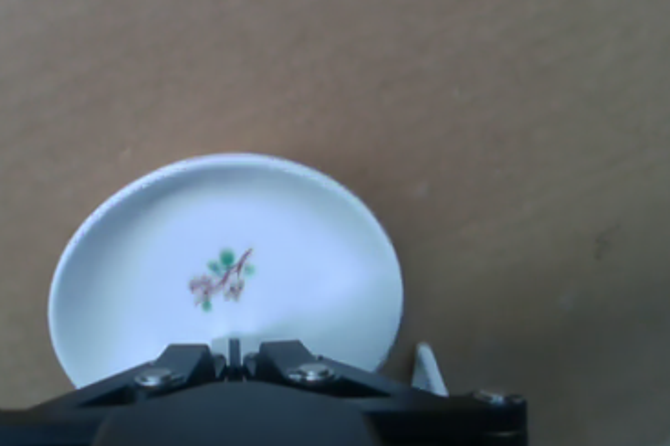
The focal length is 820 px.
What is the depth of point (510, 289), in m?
0.270
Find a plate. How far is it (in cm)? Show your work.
Position in the image: (234, 251)
Edges: (55, 275), (395, 256)
Apparent size = sqrt((395 - 55)^2 + (275 - 256)^2) = 341 px
True size ≈ 9.3 cm
Distance from the camera = focal length * true size / apparent size = 820 * 9.3 / 341 = 22.4 cm
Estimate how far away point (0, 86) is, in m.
0.222
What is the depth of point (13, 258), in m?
0.249
